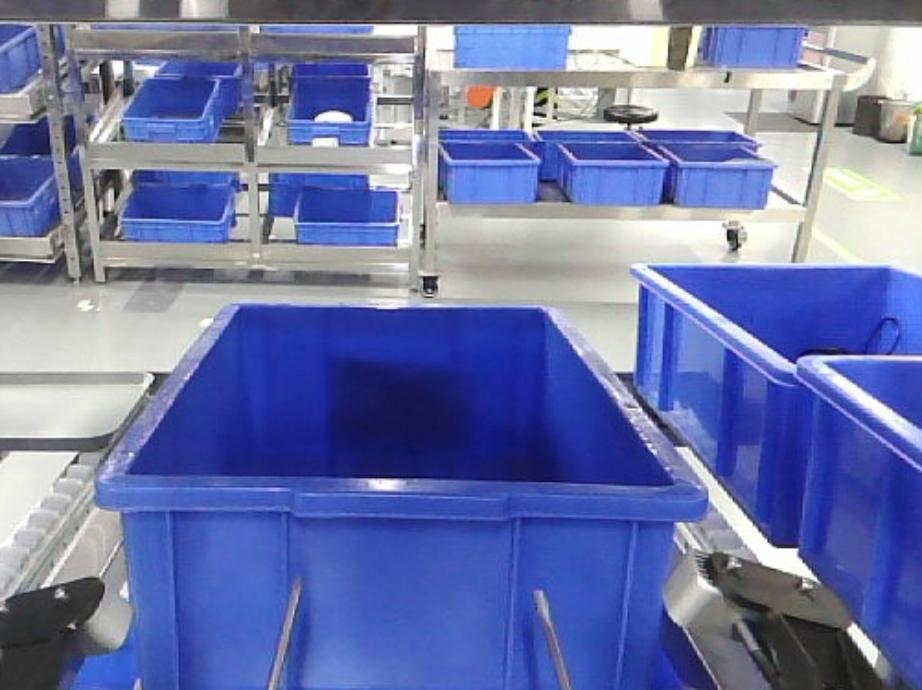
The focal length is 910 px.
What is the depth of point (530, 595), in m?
0.545
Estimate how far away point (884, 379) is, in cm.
72.9
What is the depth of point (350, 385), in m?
0.974
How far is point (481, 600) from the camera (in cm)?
54.8
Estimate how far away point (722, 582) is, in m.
0.339
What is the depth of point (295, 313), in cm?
95.9
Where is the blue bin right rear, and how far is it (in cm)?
(718, 363), 92.8 cm
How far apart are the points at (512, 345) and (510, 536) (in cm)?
45.0
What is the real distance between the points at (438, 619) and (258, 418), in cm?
47.8
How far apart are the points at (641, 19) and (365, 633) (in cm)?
77.9
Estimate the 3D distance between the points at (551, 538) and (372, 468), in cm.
46.1
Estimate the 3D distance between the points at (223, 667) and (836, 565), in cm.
47.4
